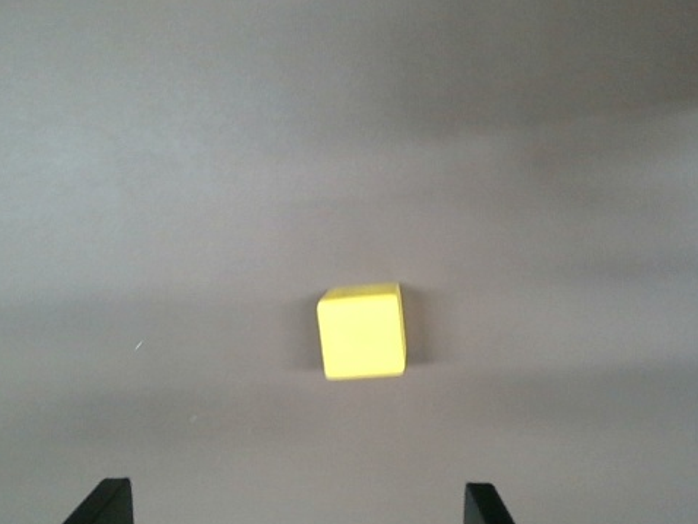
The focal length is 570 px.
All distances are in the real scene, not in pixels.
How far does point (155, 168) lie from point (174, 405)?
0.17 metres

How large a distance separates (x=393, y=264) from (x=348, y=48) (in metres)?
0.14

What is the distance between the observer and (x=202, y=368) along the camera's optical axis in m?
0.41

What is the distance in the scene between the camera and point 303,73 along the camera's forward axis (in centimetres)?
37.8

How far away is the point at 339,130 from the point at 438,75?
0.07 metres

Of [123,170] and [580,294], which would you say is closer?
[580,294]

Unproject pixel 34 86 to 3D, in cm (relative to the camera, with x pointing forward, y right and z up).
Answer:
(40.2, -22.4, 12.4)

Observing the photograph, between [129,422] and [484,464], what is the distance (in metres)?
0.27

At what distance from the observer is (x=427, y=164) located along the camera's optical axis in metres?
0.38

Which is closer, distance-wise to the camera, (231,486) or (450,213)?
(450,213)

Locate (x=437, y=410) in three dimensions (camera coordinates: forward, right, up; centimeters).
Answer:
(39.6, 6.2, -10.6)

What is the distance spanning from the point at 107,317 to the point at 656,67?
0.41 m

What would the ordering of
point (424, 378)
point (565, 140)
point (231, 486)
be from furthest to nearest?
point (231, 486) → point (424, 378) → point (565, 140)

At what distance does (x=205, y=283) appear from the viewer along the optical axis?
405 millimetres

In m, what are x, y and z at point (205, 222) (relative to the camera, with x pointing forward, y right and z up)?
(0.399, -0.102, 0.028)

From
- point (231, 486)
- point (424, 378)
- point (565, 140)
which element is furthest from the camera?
point (231, 486)

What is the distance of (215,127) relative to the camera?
0.39m

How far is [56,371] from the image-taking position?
0.43 metres

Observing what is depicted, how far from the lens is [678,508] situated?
0.38 meters

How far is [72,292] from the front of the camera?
1.372 feet

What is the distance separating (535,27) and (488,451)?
0.929 feet

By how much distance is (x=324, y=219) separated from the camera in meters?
0.39

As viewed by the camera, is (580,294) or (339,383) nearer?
(580,294)
